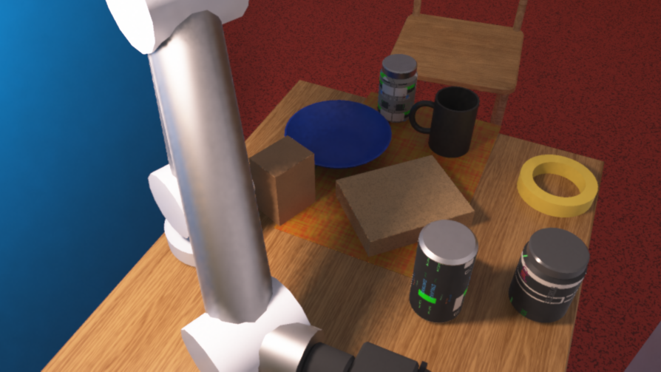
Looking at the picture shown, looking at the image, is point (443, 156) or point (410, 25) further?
point (410, 25)

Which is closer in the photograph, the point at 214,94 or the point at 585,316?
the point at 214,94

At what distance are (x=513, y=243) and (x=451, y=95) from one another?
261mm

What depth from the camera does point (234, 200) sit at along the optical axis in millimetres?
532

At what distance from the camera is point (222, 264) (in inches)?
21.11

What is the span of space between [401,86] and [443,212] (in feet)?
0.797

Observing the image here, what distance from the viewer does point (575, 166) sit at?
870 mm

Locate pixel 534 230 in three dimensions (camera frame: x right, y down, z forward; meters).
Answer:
(0.288, 0.063, 0.810)

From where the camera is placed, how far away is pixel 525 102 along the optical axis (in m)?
2.589

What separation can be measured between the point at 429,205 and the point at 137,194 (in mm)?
644

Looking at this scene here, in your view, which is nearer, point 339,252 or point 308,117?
point 339,252

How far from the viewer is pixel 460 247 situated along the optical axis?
0.630 meters

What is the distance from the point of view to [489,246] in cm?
78.9

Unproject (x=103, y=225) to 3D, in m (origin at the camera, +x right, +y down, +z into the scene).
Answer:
(-0.434, 0.076, 1.096)

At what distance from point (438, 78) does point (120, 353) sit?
4.904 ft

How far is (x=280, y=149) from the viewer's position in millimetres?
787

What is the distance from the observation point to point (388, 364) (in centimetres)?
54.6
